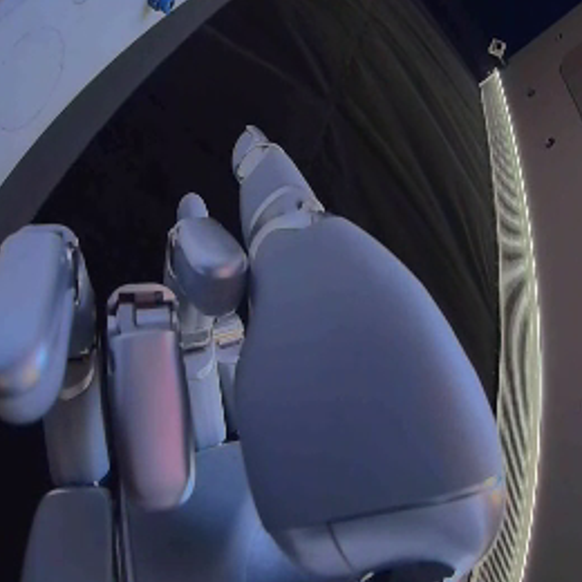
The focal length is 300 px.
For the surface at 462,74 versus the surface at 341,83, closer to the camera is the surface at 341,83.
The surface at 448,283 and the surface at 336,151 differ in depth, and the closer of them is the surface at 336,151.
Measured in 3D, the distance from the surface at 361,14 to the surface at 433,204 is 84.4 cm.
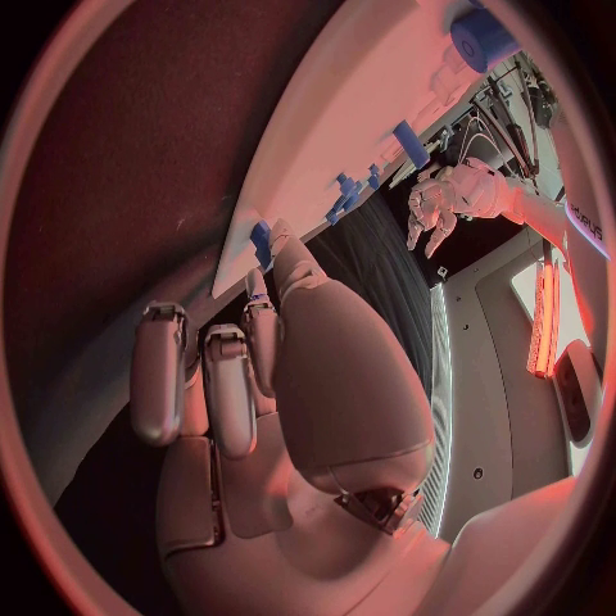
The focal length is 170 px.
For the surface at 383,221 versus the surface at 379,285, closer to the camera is the surface at 379,285.
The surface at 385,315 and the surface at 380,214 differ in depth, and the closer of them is the surface at 385,315.
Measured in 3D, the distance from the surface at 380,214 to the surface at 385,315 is 139.0 cm.
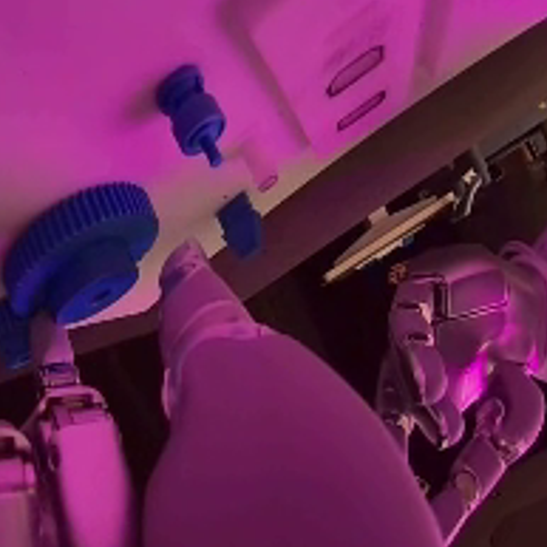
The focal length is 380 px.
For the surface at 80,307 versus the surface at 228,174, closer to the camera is the surface at 80,307.
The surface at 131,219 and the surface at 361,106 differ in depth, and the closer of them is the surface at 131,219.
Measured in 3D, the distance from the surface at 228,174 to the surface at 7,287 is 9.7 cm.
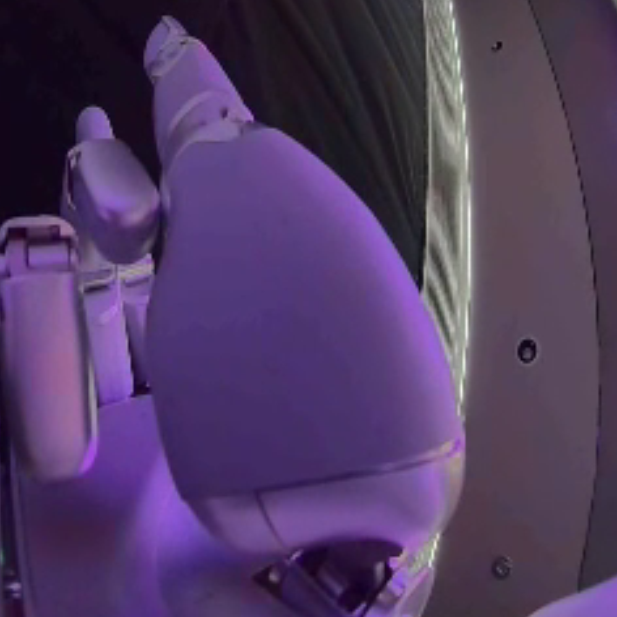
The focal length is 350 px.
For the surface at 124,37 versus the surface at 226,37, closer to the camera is the surface at 124,37.
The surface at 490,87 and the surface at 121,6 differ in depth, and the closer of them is the surface at 121,6.
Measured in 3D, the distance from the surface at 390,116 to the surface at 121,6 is 114.9 cm.
